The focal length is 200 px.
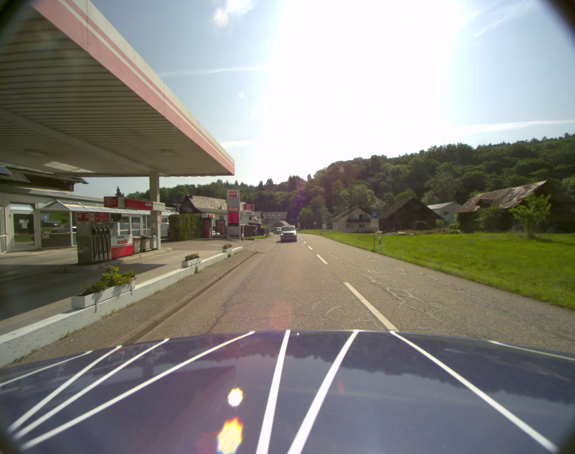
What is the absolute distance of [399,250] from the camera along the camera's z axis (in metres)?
15.4

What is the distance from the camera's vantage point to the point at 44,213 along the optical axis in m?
12.0

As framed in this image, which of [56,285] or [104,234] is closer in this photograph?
[56,285]

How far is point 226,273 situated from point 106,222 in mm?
5402

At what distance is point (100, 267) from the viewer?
760 cm

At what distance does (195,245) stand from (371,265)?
13801 millimetres

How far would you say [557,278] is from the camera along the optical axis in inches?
287

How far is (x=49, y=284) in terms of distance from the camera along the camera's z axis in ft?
20.0

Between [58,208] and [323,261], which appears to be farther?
[58,208]

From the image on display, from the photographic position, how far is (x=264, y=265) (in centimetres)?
925

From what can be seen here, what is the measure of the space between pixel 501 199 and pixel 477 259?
3359 centimetres

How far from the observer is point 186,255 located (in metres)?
11.1

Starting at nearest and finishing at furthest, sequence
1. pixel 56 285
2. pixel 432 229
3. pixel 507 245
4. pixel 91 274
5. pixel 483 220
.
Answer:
1. pixel 56 285
2. pixel 91 274
3. pixel 507 245
4. pixel 483 220
5. pixel 432 229

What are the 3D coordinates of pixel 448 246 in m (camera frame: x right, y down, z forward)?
(13.52, 1.45, 17.07)

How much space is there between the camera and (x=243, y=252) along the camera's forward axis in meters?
13.1

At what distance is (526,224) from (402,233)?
58.1 feet

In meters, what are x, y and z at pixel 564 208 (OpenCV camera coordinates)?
(37.85, -2.82, 27.69)

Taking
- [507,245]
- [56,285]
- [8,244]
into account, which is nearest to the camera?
[56,285]

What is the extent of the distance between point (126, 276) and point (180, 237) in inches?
489

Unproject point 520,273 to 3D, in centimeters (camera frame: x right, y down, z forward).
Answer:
(926, 176, 805)

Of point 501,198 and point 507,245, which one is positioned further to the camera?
point 501,198

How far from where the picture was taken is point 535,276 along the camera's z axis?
741 centimetres

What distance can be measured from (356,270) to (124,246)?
10.2 m
